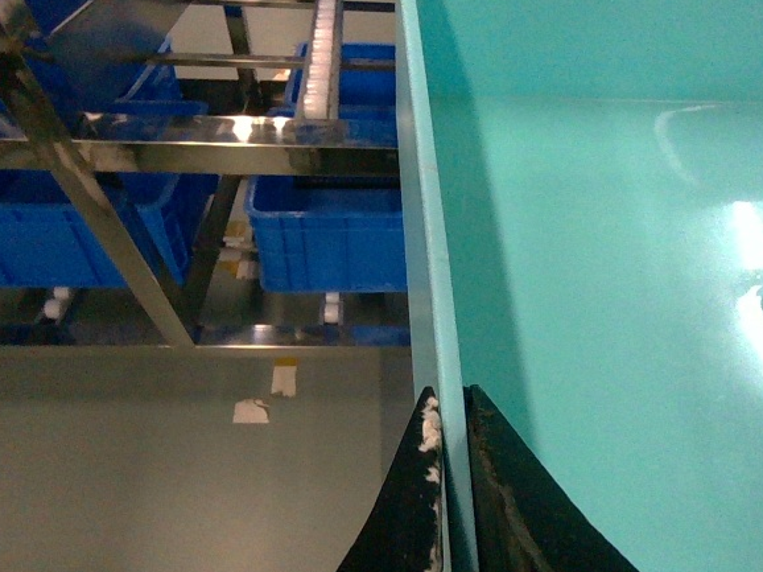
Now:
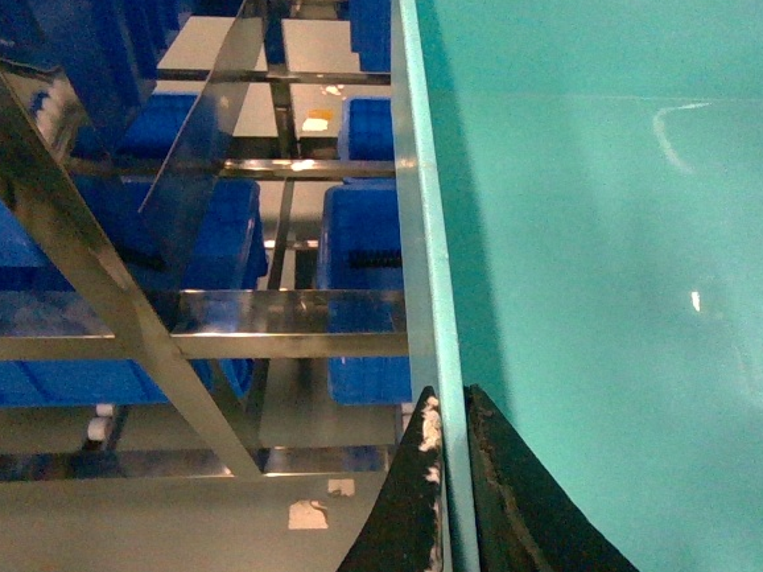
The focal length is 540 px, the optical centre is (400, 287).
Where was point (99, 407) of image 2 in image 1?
[56, 290]
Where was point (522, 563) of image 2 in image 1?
on the gripper
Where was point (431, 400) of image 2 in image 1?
on the gripper
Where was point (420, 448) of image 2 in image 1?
on the gripper
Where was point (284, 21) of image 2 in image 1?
out of view
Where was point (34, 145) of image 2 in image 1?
out of view
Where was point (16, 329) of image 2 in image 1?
out of view
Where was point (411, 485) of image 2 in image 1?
on the gripper
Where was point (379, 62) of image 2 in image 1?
out of view
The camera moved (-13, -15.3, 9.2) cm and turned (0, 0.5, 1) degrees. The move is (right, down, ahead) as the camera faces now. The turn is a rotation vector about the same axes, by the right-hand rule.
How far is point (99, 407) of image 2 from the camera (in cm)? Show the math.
Same point in image 1: (56, 290)
Lens distortion: small
Corrected for the turn = (56, 290) rotated by (0, -0.5, -1) degrees = (49, 296)
Disparity in y = 296 - 407 = -111 px
Pixels from centre = 296 - 287 = 9 px
Depth = (focal length * move down - pixels from centre * move ahead) / disparity = (540 * (-15.3) - 9 * 9.2) / (-111) = (-8262 - 82.8) / (-111) = -8344.8 / (-111) = 75.2 cm
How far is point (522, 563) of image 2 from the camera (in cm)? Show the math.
Same point in image 1: it moves with the camera, so can't triangulate
Estimated depth: about 6.8 cm
